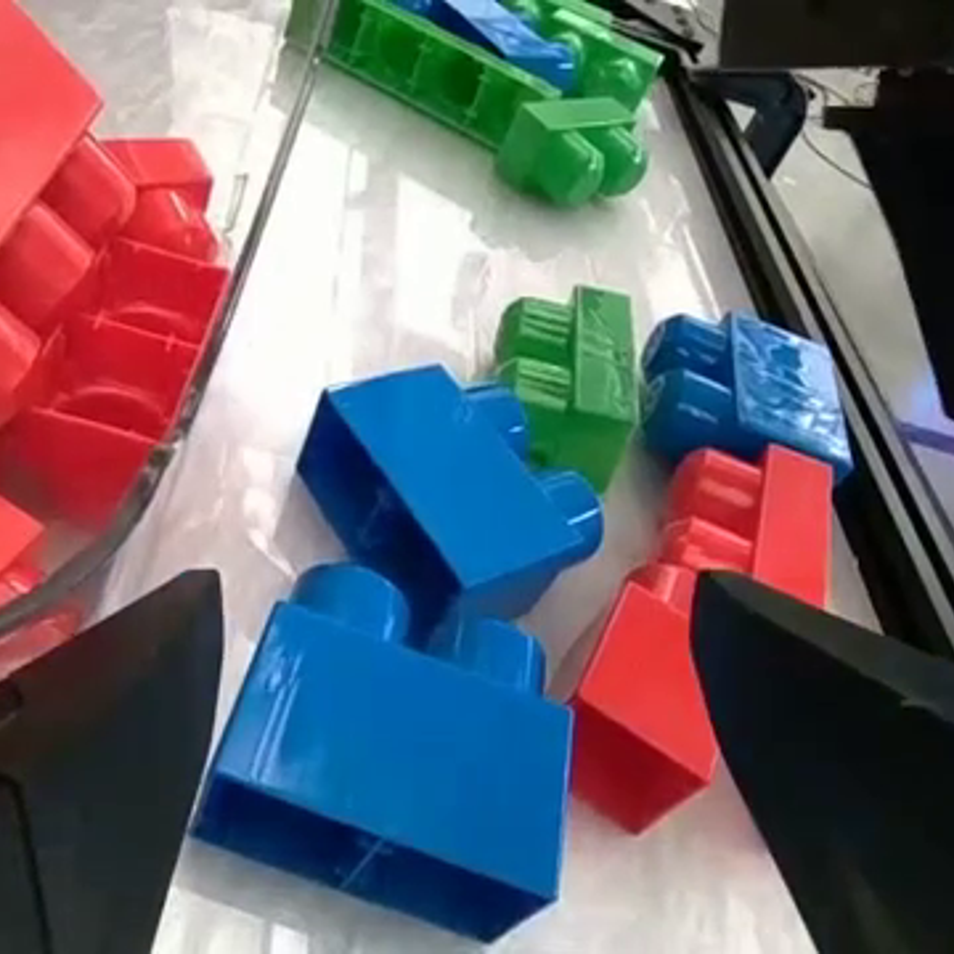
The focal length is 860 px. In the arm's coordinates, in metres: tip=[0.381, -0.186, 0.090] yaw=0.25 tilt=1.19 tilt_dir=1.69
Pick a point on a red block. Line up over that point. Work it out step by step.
Red block: at (645, 700)
Where the gripper would land: (290, 863)
Error right in the picture ≈ 0.071 m
Error up in the picture ≈ 0.034 m
Picture right, in the arm's axes = (cos(yaw), sin(yaw)) = (cos(0.25), sin(0.25)) = (0.969, 0.247)
Picture up, in the arm's axes = (-sin(yaw), cos(yaw)) = (-0.247, 0.969)
Move = error right × picture right + error up × picture up = 0.071 × (0.969, 0.247) + 0.034 × (-0.247, 0.969) = (0.060, 0.050) m
Goal = tip + move = (0.381, -0.186) + (0.060, 0.050) = (0.441, -0.136) m
Distance to move = √(0.060² + 0.050²) = 0.078 m
Lined up already (within 0.02 m)? 0.078 ≥ 0.02, so no
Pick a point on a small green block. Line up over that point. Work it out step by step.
Small green block: at (568, 372)
Where the gripper would land: (290, 863)
Error right in the picture ≈ 0.067 m
Error up in the picture ≈ 0.141 m
Picture right, in the arm's axes = (cos(yaw), sin(yaw)) = (cos(0.25), sin(0.25)) = (0.969, 0.247)
Picture up, in the arm's axes = (-sin(yaw), cos(yaw)) = (-0.247, 0.969)
Move = error right × picture right + error up × picture up = 0.067 × (0.969, 0.247) + 0.141 × (-0.247, 0.969) = (0.030, 0.153) m
Goal = tip + move = (0.381, -0.186) + (0.030, 0.153) = (0.411, -0.033) m
Distance to move = √(0.030² + 0.153²) = 0.156 m
Lined up already (within 0.02 m)? 0.156 ≥ 0.02, so no
